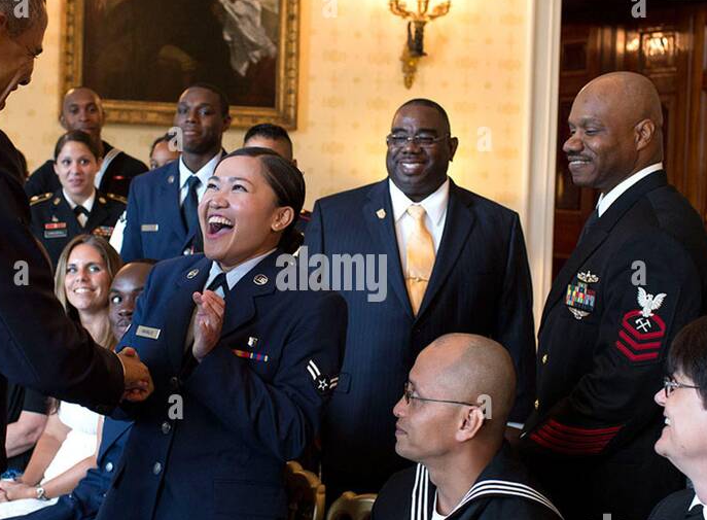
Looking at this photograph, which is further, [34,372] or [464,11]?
[464,11]

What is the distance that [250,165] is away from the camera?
286cm

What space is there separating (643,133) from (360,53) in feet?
16.5

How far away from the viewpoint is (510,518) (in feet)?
8.68

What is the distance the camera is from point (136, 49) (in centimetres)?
798

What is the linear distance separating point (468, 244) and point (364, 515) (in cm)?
145

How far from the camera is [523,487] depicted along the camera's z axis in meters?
2.72

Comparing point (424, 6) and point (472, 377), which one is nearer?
point (472, 377)

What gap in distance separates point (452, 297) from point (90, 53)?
4122mm

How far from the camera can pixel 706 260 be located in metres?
3.37

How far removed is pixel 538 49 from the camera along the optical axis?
8792 mm

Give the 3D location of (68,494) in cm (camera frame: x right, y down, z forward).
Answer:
(-89, 73, 406)

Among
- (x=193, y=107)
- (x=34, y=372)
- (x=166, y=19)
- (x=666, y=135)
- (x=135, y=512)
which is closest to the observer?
(x=34, y=372)

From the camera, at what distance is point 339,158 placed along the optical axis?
849 centimetres

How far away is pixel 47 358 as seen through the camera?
2238 mm

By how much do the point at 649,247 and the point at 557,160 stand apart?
20.4ft

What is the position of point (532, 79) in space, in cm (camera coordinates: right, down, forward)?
(118, -119, 879)

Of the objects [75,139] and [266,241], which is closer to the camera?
[266,241]

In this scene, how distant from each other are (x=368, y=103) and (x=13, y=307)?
255 inches

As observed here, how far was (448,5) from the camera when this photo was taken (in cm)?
854

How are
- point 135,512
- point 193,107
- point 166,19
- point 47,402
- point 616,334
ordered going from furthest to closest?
1. point 166,19
2. point 193,107
3. point 47,402
4. point 616,334
5. point 135,512

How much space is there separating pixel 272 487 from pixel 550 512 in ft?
1.90

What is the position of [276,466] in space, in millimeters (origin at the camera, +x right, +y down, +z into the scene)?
(-163, 436, 2759)
